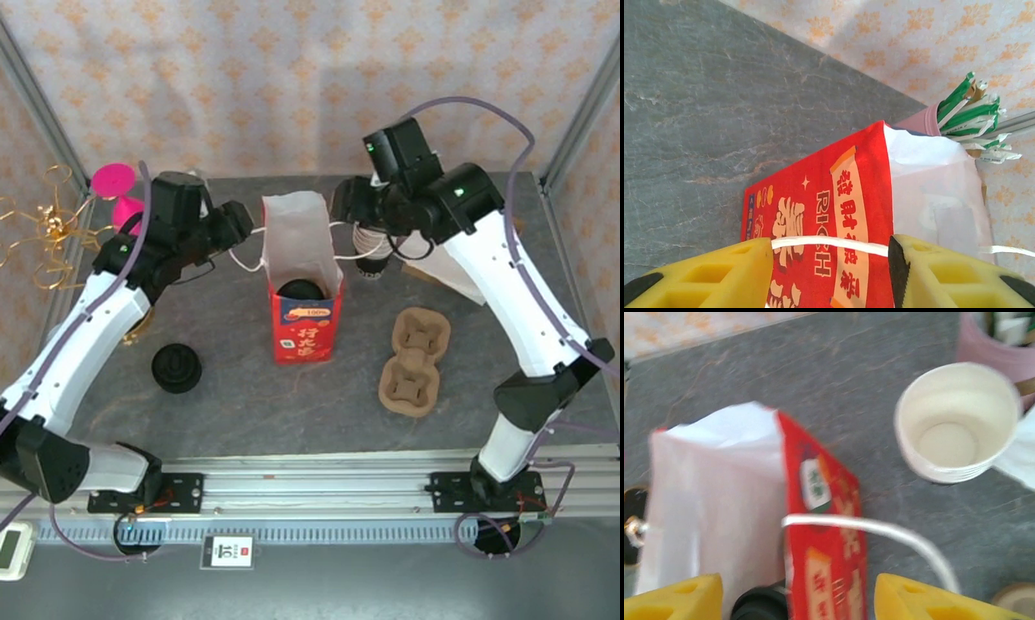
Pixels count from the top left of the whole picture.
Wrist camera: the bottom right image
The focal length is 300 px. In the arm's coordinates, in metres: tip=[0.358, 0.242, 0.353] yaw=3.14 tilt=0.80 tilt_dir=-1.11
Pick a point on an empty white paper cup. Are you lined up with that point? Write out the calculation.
Empty white paper cup: at (957, 423)
Going straight down, the gripper lands at: (904, 558)
Error right in the image ~ 0.074 m
Error up in the image ~ 0.144 m
Image right, in the arm's axes = (cos(yaw), sin(yaw)) = (cos(3.14), sin(3.14)) = (-1.000, 0.002)
Image up, in the arm's axes = (-sin(yaw), cos(yaw)) = (-0.002, -1.000)
Move = error right * image right + error up * image up = 0.074 * (-1.000, 0.002) + 0.144 * (-0.002, -1.000) = (-0.074, -0.144) m
New position = tip + move = (0.358, 0.242) + (-0.074, -0.144) = (0.284, 0.098) m
Length of the move = sqrt((-0.074)**2 + (-0.144)**2) = 0.162 m
Lined up (within 0.02 m)? 0.162 >= 0.02, so no
